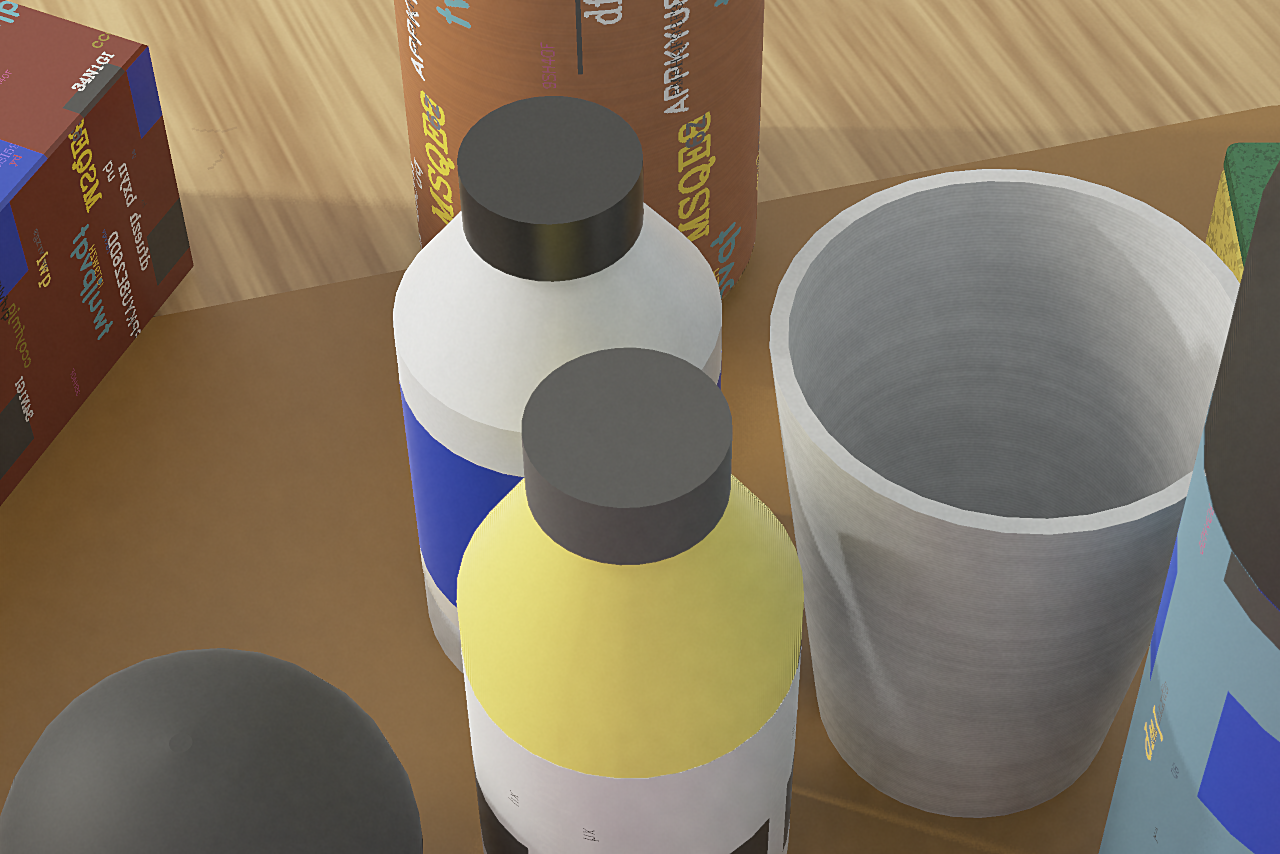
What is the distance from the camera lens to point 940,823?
458mm

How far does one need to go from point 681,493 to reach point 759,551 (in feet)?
0.097

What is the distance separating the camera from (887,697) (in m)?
0.432

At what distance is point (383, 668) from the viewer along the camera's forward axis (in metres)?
0.482

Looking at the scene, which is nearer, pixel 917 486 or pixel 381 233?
pixel 917 486

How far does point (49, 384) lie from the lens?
1.673 ft

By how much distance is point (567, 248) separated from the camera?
400mm

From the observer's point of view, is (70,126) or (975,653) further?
(70,126)

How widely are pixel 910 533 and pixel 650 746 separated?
0.171 ft

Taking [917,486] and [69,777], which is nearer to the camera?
[69,777]

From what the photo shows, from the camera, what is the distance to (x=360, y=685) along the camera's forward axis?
18.86 inches

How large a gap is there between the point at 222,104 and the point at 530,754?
25.4 centimetres

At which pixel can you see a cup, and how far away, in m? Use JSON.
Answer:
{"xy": [997, 411], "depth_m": 0.460}

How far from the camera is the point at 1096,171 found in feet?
1.866

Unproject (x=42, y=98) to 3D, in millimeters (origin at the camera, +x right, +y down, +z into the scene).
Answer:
(-117, -64, 492)

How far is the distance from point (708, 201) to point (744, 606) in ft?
0.519

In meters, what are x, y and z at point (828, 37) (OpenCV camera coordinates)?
(0.045, -0.093, 0.600)

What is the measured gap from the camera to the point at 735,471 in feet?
1.682
